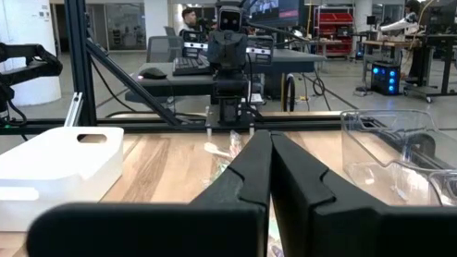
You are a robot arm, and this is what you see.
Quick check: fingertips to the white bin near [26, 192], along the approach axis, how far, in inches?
Estimated 8.3in.
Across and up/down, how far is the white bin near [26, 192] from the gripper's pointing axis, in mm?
Move 285mm left and 197mm down.
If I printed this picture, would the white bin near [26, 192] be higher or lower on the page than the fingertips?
The white bin near [26, 192] is lower in the picture.
